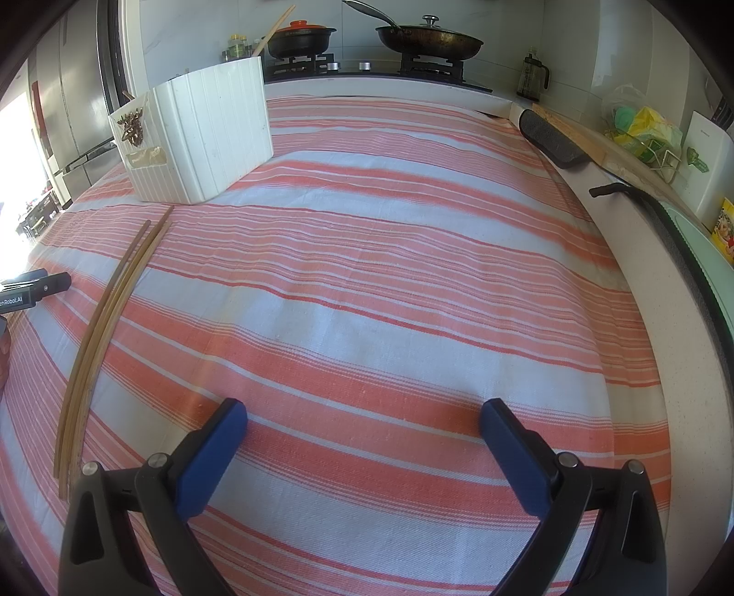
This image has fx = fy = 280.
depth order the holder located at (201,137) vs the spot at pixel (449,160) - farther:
the spot at pixel (449,160)
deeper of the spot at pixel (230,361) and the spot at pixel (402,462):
the spot at pixel (230,361)
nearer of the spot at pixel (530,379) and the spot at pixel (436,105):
the spot at pixel (530,379)
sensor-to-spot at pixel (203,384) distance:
114 millimeters
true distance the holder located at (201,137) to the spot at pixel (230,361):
195 millimeters
